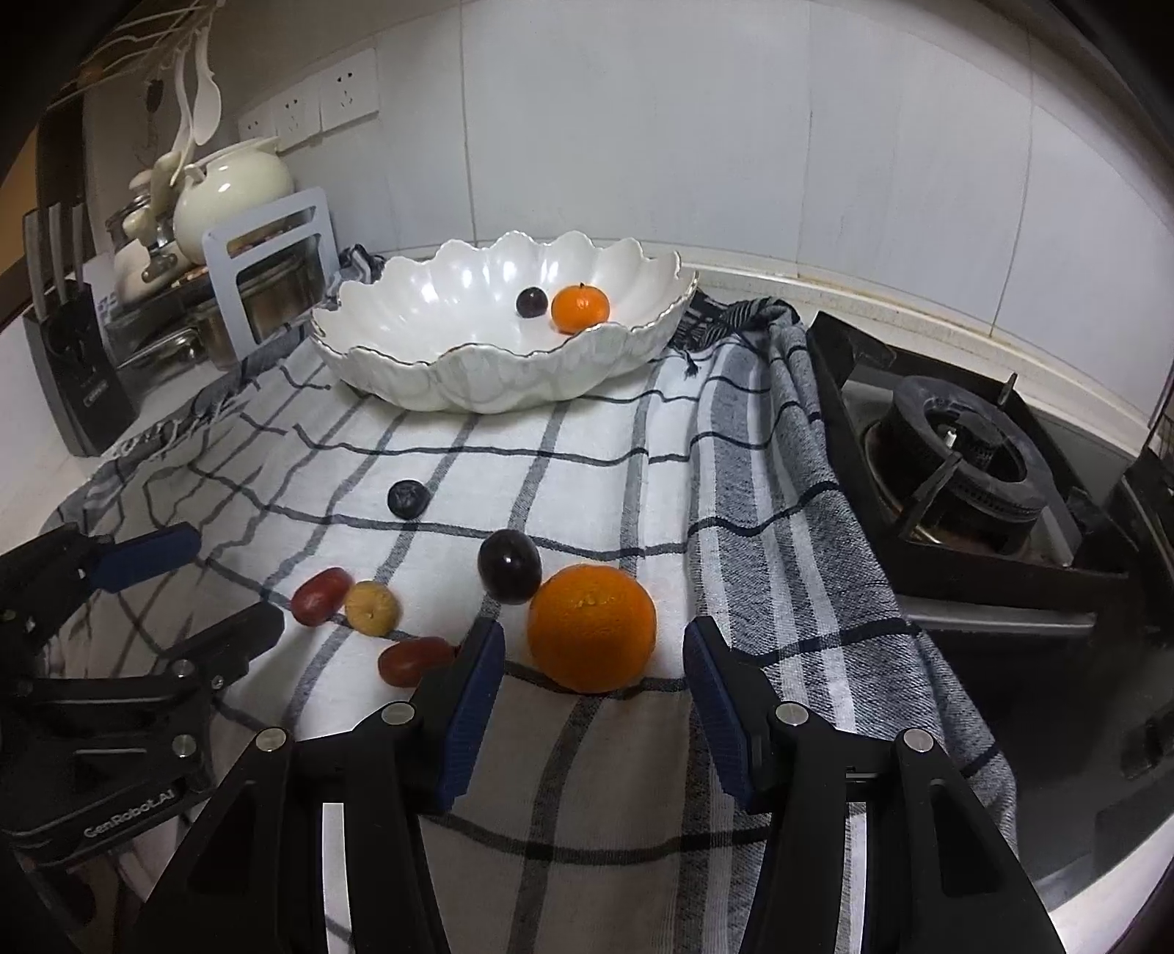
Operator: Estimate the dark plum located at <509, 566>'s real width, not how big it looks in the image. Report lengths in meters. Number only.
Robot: 0.026
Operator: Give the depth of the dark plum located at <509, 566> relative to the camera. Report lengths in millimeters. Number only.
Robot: 171
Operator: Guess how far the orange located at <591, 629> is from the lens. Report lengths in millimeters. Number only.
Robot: 138
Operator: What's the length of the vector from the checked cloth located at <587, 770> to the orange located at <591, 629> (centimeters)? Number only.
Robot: 4.9
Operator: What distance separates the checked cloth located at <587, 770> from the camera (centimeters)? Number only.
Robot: 13.2
